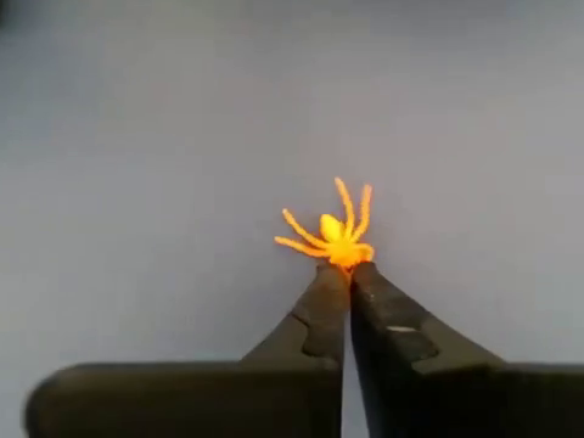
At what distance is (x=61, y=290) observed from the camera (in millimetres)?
114

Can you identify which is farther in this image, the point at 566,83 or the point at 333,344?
the point at 566,83

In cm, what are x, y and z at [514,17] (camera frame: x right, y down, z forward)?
(7.3, -6.6, 12.4)

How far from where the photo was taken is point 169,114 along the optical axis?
0.392 ft

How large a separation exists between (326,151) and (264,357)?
0.074 m

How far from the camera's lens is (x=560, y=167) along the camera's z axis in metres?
0.119

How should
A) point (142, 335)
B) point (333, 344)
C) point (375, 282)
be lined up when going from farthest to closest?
point (142, 335) > point (375, 282) > point (333, 344)

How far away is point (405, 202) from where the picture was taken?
11.7 cm

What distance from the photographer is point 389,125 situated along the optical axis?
0.120m

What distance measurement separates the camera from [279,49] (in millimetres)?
122

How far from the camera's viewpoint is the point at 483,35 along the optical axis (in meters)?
0.123

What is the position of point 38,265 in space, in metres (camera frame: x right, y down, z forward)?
(-0.072, 0.013, 0.115)

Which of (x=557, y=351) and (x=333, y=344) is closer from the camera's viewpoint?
(x=333, y=344)

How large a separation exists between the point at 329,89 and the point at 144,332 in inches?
3.53

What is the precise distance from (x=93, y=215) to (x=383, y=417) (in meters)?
0.094

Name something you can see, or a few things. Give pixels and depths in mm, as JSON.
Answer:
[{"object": "small orange spider", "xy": [336, 237], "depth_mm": 112}]

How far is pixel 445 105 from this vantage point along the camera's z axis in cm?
12.1
